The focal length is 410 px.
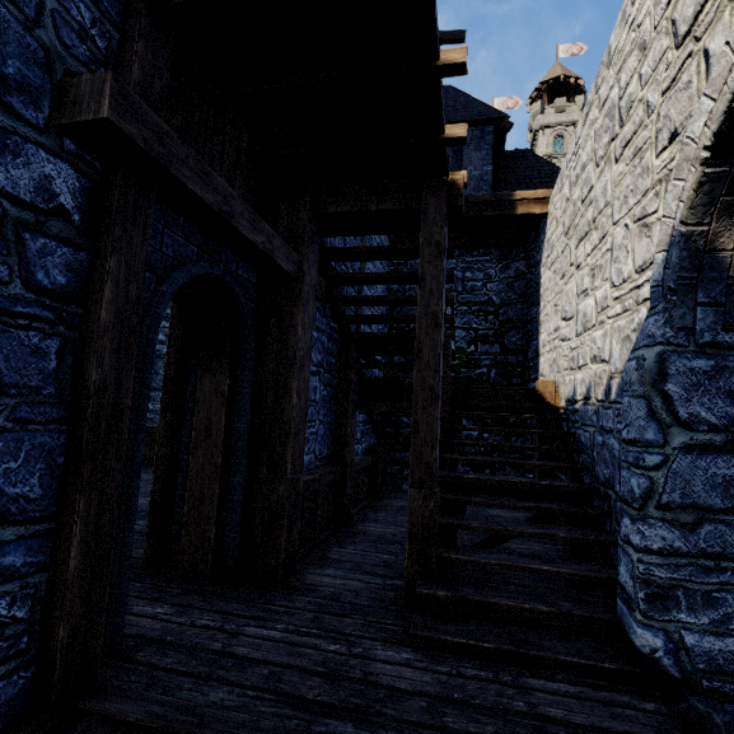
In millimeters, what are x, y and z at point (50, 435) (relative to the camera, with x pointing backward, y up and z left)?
(-2100, -349, 1595)

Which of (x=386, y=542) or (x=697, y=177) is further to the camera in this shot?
(x=386, y=542)

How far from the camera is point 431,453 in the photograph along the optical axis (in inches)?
145

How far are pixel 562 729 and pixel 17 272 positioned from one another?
143 inches

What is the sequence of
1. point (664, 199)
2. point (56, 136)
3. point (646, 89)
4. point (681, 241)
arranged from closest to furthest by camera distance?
point (56, 136) → point (681, 241) → point (664, 199) → point (646, 89)

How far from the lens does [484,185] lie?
1396 centimetres

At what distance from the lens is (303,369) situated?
14.0 ft

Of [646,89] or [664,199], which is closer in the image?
[664,199]

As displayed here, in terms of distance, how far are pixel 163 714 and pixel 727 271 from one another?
4154 mm

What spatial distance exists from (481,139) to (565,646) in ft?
50.2

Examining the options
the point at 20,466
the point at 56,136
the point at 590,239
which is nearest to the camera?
the point at 20,466

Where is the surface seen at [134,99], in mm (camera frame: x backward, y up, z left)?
(-2151, 1367, 1186)

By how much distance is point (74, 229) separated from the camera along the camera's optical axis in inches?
87.0

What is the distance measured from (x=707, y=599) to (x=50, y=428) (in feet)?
12.9

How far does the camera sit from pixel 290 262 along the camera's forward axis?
4.00 m

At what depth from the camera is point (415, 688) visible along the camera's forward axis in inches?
96.4

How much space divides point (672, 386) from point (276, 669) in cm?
319

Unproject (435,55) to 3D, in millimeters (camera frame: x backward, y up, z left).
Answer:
(-2707, 2047, -460)

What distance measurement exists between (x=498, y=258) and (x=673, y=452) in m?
7.71

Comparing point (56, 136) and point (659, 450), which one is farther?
point (659, 450)

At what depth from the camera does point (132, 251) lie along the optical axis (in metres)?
2.40

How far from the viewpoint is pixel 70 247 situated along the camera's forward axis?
2191mm

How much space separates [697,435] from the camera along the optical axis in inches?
102
